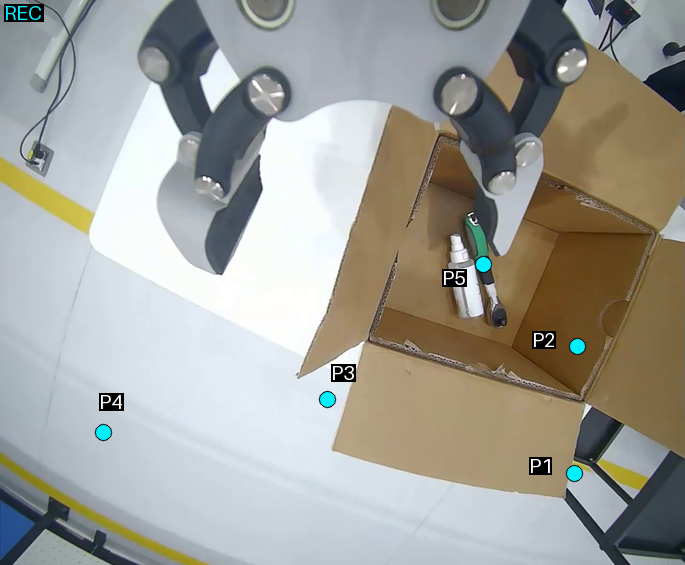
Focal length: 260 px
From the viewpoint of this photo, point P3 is 1147 mm away.
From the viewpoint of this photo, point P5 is 418 mm away.
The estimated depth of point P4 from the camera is 1188 mm.
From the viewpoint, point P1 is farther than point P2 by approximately 886 mm.
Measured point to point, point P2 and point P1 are 1496 mm apart.
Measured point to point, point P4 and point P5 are 1828 mm apart.
